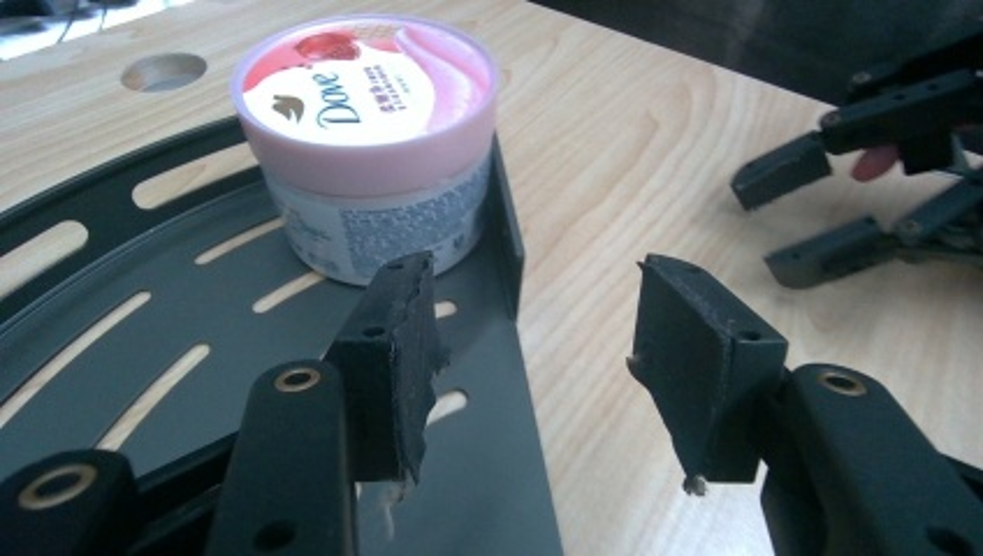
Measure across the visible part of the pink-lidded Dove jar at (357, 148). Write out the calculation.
Real span ≈ 8.2 cm
Opposite edges: (260, 164), (491, 128)
Span in pixels = √((491 − 260)² + (164 − 128)²) = 234 px
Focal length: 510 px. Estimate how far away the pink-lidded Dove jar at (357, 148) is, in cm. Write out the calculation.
Depth = focal length × real span / span in pixels = 510 × 8.2 / 234 = 17.9 cm
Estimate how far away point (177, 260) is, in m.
0.21
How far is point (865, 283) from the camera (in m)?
0.23
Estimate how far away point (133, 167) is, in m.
0.20
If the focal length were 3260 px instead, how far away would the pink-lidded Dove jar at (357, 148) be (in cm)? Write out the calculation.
Depth = focal length × real span / span in pixels = 3260 × 8.2 / 234 = 114.2 cm
